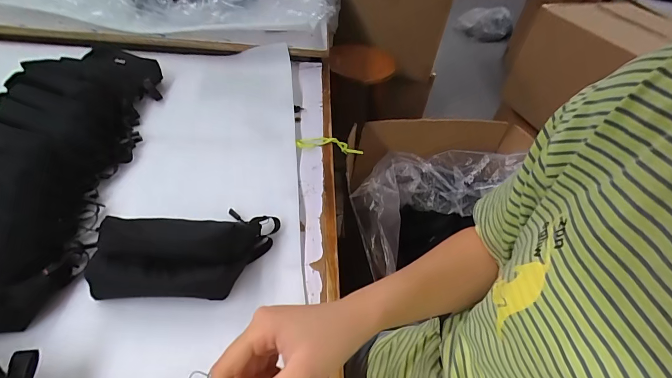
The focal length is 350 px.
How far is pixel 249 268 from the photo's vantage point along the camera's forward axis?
1.534ft

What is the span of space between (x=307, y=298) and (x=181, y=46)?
69.4 cm

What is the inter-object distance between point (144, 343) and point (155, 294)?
5.4cm

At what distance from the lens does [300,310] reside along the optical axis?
0.915 ft

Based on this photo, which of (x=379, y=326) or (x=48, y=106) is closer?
(x=379, y=326)

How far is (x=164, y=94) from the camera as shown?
729mm

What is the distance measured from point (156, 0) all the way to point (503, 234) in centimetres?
87.9

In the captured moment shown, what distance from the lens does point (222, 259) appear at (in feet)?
1.371

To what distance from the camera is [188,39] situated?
81.5 centimetres

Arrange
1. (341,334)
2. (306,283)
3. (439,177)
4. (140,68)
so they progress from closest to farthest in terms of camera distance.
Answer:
(341,334)
(306,283)
(140,68)
(439,177)

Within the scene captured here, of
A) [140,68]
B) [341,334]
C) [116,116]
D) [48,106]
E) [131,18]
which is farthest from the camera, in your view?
[131,18]

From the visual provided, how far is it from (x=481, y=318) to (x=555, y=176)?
0.134 meters

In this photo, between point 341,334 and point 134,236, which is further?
point 134,236

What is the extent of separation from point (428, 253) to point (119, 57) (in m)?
0.740

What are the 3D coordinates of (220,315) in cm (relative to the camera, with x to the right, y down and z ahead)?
(-14.1, 15.4, 42.2)

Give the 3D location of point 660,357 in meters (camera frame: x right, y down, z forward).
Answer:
(0.168, 0.087, 0.179)

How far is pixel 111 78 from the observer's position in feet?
2.173

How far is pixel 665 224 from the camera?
189 millimetres

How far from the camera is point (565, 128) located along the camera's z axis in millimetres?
262

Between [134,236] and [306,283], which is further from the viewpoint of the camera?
[306,283]

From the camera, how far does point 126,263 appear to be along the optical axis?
41.0 cm

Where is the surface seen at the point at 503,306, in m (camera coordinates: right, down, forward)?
(0.131, 0.092, 0.269)

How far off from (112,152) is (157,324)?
0.322 meters
